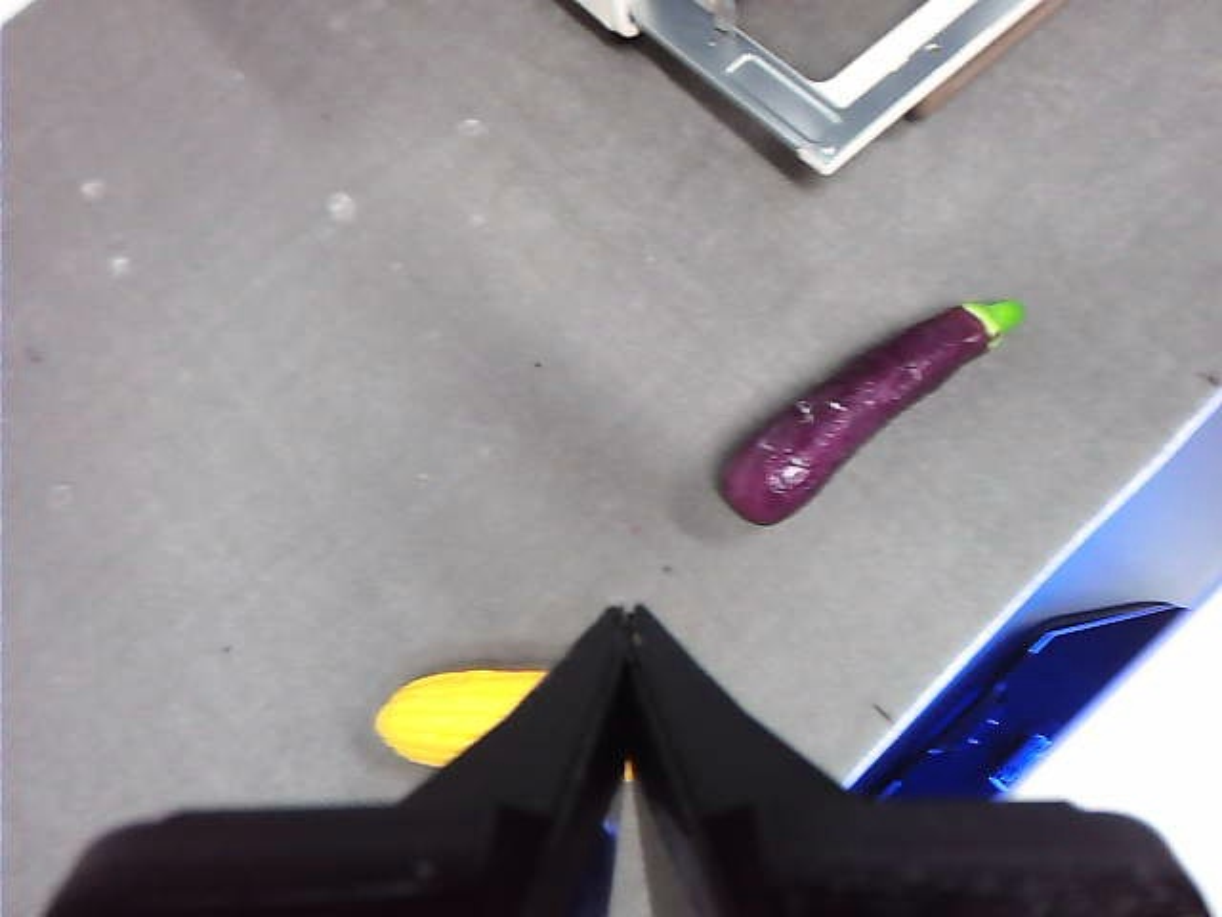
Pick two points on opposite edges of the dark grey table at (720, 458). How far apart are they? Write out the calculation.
Real size ≈ 62.0 cm
Opposite edges: (12, 458), (1148, 458)
Size in the image = 1148 - 12 = 1136 px
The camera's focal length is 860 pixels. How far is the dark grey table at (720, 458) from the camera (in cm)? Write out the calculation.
Depth = focal length * real size / size in the image = 860 * 62.0 / 1136 = 46.9 cm
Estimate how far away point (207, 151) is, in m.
0.58
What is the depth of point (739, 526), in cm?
42.3
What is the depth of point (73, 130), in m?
0.61
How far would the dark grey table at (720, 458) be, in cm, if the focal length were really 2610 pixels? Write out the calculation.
Depth = focal length * real size / size in the image = 2610 * 62.0 / 1136 = 142.4 cm
